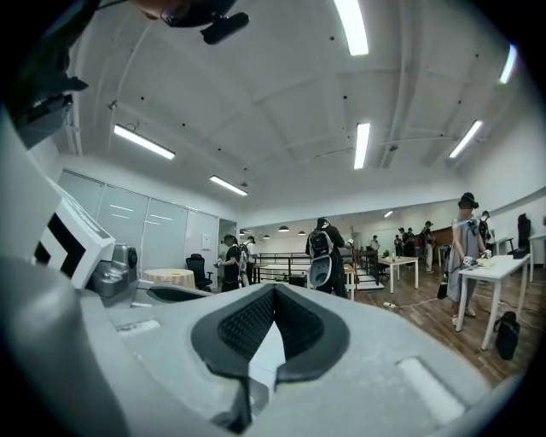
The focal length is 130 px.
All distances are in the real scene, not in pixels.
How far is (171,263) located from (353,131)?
512.8 cm

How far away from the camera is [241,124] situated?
7.316 ft

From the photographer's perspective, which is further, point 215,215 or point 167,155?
point 215,215

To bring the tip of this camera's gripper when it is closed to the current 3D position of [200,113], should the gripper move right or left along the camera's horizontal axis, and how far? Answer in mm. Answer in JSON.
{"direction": "left", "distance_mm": 1411}

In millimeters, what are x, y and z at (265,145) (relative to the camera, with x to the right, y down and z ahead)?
(-209, -1812, 2857)

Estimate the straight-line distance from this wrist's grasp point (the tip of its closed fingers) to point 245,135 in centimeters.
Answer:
315.5

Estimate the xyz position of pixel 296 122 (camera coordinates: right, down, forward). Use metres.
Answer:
(0.443, -1.969, 2.208)

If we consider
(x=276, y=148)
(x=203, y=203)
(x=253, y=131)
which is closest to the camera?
(x=253, y=131)

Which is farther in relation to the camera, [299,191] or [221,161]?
[299,191]

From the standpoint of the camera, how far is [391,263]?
228.8cm

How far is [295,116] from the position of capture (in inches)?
81.75

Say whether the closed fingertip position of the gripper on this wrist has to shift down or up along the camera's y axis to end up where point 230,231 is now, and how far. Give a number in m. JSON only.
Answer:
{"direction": "down", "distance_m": 0.368}

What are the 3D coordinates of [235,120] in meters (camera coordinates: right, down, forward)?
(-0.783, -1.983, 2.132)

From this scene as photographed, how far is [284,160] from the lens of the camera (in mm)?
3367

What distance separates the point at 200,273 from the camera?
290.3 centimetres

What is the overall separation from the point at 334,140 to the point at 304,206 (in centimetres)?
203.0

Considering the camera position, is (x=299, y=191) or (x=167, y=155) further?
(x=299, y=191)

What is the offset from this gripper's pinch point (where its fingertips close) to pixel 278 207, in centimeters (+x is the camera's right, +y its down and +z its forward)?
(14.6, -47.3, 419.5)

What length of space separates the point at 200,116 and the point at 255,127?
1.13 meters

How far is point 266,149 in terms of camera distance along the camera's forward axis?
117.52 inches

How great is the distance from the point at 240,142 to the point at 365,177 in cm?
355.7

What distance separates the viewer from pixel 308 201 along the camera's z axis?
12.772 ft

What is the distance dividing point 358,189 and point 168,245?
5.22m

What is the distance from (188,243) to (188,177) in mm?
1869

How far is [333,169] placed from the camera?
140.91 inches

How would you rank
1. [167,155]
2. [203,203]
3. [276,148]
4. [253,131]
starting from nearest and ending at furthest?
[167,155] → [253,131] → [276,148] → [203,203]

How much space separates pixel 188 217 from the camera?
122.15 inches
